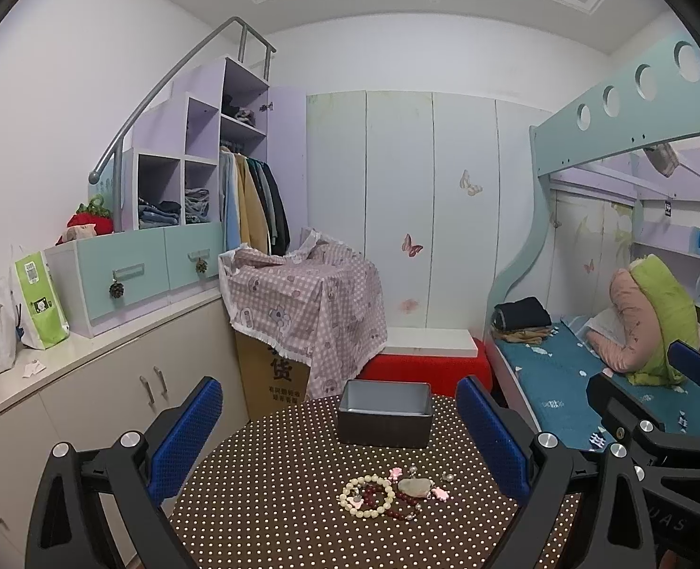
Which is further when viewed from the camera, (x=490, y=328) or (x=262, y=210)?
(x=490, y=328)

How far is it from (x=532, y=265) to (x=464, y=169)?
0.72 m

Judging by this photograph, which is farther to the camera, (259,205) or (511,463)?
(259,205)

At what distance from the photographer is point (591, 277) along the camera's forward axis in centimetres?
145.7

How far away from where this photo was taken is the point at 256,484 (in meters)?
0.32

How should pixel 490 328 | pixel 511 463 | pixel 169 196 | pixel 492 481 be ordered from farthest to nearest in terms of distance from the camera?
1. pixel 490 328
2. pixel 169 196
3. pixel 492 481
4. pixel 511 463

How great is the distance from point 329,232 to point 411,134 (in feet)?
2.61

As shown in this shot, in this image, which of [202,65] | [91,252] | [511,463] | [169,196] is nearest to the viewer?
[511,463]

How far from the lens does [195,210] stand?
3.776 ft

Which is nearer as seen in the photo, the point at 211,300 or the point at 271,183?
the point at 211,300

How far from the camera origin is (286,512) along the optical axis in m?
0.28

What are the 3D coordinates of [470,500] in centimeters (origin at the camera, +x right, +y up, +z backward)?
(16.2, -28.1, -28.3)

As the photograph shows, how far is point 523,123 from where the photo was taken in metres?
1.38

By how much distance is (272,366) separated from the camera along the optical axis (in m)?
1.20

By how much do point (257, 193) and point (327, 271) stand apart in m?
0.59

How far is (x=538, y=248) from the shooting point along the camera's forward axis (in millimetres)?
1510

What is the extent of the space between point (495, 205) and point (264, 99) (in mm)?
1589

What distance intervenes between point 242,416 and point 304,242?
1022 mm

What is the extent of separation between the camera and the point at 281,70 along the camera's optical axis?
63.78 inches

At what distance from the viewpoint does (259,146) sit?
1653 millimetres

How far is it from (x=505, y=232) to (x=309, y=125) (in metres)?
1.38

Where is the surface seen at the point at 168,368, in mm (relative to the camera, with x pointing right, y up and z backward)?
(-613, -278, -822)

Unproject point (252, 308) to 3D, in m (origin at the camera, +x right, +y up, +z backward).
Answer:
(-0.394, -0.095, -1.137)
